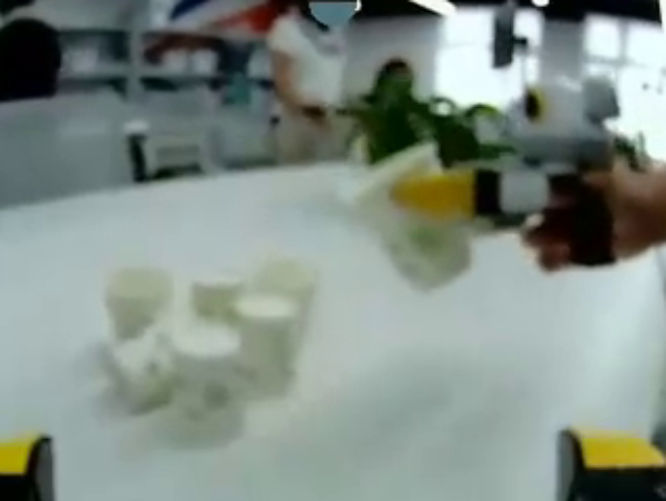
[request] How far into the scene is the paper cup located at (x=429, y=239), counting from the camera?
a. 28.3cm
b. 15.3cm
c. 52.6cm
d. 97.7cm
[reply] a. 28.3cm
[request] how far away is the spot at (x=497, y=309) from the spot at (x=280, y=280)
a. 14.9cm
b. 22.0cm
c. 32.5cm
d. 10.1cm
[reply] c. 32.5cm
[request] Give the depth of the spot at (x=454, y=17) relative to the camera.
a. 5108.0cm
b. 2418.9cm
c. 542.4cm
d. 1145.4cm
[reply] c. 542.4cm
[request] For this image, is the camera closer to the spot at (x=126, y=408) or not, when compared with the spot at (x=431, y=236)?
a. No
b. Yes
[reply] a. No
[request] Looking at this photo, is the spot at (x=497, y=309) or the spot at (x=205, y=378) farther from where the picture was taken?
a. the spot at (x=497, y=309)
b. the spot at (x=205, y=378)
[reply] a. the spot at (x=497, y=309)
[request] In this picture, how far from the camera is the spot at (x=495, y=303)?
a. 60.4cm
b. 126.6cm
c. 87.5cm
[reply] a. 60.4cm
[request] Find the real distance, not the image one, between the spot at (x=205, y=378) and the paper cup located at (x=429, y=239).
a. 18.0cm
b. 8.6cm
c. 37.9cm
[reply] a. 18.0cm
